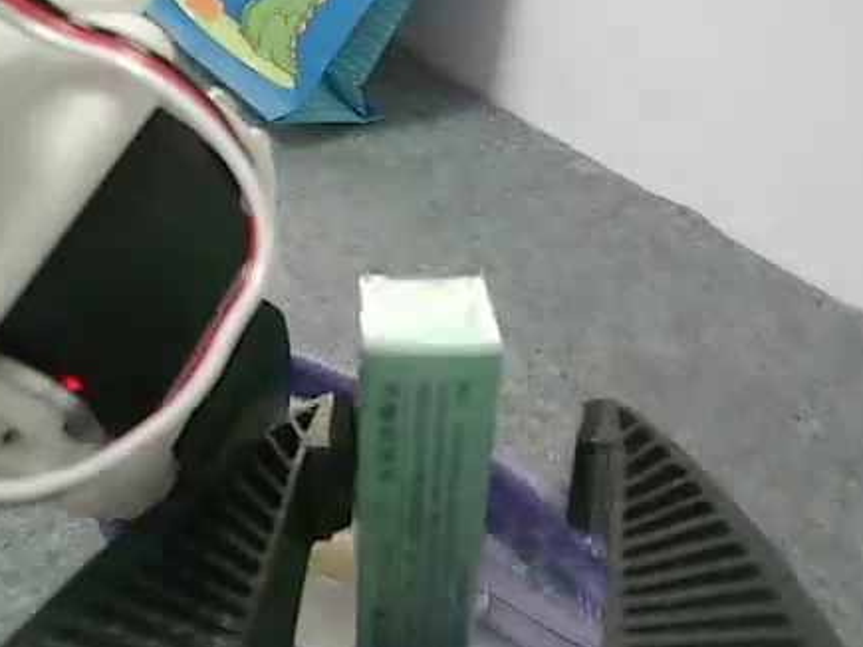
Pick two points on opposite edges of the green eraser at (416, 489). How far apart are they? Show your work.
Actual span ≈ 1.7 cm
Edges: (356, 488), (487, 492)
Apparent span = √((487 − 356)² + (492 − 488)²) = 131 px
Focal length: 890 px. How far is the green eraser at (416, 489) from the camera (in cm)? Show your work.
Distance from the camera = focal length × actual span ÷ apparent span = 890 × 1.7 ÷ 131 = 11.5 cm
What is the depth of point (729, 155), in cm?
52.1
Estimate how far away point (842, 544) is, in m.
0.340
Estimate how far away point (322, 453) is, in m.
0.115
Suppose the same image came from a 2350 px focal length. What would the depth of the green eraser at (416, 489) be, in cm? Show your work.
Distance from the camera = focal length × actual span ÷ apparent span = 2350 × 1.7 ÷ 131 = 30.5 cm
